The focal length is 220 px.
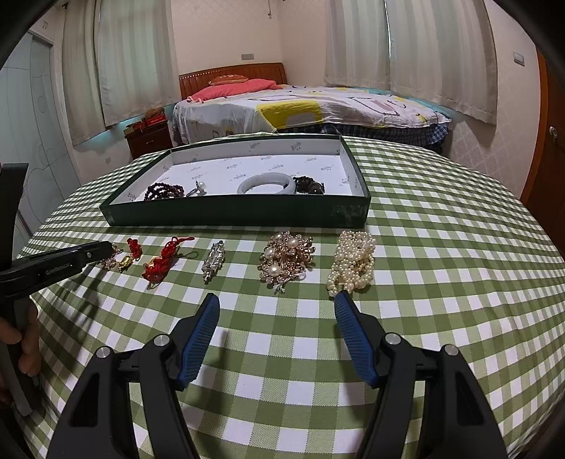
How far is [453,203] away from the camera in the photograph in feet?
0.763

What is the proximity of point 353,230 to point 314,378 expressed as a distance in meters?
0.136

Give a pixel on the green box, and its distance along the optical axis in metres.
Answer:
[229, 214], 0.204 metres

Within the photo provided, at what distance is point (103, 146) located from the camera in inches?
66.42

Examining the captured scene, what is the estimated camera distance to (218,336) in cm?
12.3

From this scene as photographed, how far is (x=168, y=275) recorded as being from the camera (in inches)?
6.53

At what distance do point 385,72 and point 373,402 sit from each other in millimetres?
2013

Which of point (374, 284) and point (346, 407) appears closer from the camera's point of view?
point (346, 407)

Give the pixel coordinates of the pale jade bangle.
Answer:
[266,179]

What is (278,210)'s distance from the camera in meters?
0.195

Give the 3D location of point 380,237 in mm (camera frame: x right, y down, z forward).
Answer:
(90, 7, 187)

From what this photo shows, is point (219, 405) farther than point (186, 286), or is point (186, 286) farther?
point (186, 286)

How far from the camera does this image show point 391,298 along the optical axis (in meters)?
0.136

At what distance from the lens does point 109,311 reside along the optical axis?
133mm

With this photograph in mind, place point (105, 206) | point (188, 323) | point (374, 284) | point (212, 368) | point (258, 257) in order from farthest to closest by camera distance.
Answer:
point (105, 206) > point (258, 257) > point (374, 284) > point (212, 368) > point (188, 323)

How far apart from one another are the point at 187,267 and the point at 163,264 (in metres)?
0.022

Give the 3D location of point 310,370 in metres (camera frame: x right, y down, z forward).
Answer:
(0.017, 0.079, 0.104)

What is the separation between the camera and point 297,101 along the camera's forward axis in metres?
0.596

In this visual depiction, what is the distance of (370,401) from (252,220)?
17.8 centimetres
